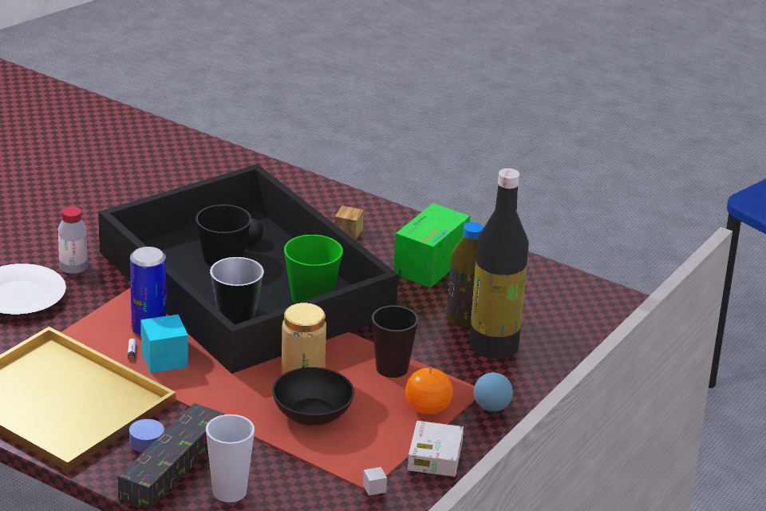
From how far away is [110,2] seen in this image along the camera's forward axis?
607.7 cm

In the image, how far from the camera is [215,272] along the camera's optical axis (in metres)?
3.232

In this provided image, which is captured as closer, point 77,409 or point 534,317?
point 77,409

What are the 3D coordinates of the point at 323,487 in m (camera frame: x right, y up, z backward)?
(-0.082, -0.319, -2.912)

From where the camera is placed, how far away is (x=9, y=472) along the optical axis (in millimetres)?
4217

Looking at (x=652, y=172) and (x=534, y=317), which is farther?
(x=652, y=172)

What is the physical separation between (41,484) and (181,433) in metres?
1.328

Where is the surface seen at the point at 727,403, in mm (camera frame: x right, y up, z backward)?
(737, -317, -4528)

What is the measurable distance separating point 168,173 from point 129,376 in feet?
2.015

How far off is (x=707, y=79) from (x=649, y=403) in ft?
9.192

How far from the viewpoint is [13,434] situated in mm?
2962

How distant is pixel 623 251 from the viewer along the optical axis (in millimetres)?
5038

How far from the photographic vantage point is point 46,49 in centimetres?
580.9

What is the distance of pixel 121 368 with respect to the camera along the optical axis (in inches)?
122.29

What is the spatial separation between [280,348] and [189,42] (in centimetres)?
284.0

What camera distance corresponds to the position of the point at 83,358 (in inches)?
123.71

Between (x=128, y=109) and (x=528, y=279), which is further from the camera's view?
(x=128, y=109)
